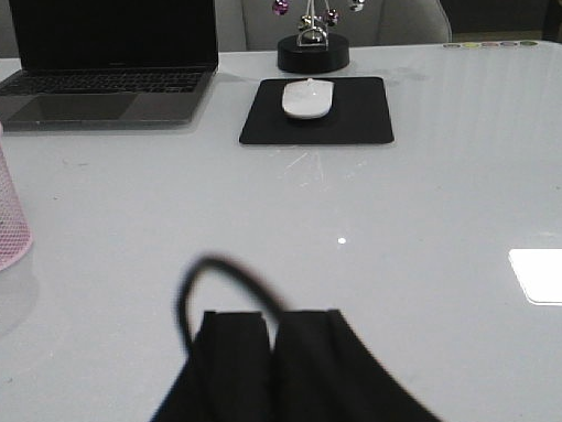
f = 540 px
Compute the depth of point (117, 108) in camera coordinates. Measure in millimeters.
655 mm
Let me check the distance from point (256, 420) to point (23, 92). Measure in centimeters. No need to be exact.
75 cm
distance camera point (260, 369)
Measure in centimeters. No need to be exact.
9 cm
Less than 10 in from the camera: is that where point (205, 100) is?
No
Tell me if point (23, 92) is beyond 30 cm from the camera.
Yes
